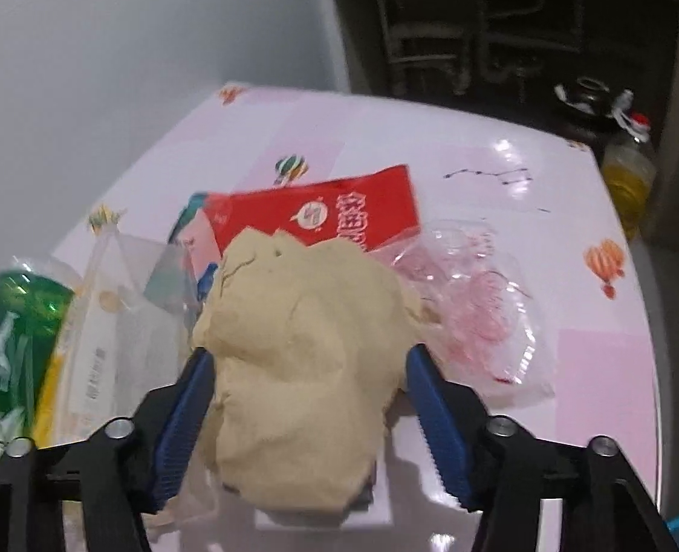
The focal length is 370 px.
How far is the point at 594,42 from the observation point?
2.602 feet

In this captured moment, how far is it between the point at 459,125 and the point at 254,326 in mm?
336

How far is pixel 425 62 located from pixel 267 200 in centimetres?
123.9

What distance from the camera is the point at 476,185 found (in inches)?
11.68

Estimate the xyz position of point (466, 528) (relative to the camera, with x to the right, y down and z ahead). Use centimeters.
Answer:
(6.2, 12.0, 14.0)

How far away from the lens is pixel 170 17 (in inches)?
17.63

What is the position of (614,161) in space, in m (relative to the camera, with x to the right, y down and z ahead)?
(0.663, -0.264, 0.682)

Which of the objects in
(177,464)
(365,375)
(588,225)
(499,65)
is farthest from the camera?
(499,65)

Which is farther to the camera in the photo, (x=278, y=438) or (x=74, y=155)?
(x=74, y=155)

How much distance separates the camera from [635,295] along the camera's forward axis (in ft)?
0.65

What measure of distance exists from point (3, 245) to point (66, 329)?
11.17 inches

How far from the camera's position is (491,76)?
1098 mm

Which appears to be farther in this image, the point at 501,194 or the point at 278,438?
the point at 501,194

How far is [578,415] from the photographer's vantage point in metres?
0.16

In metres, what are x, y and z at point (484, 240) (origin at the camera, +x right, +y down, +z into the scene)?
(0.105, -0.025, 0.256)

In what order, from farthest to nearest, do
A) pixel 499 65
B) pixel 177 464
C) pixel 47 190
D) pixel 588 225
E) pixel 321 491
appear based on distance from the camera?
pixel 499 65 → pixel 47 190 → pixel 588 225 → pixel 321 491 → pixel 177 464

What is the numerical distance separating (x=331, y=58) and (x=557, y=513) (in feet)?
3.78

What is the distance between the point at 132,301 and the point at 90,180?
35.7 centimetres

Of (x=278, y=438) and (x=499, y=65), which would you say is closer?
(x=278, y=438)

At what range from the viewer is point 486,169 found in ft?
1.01

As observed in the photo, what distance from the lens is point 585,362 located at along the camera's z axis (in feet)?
0.59

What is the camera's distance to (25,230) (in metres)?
0.33

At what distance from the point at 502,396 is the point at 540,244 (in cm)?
12.2
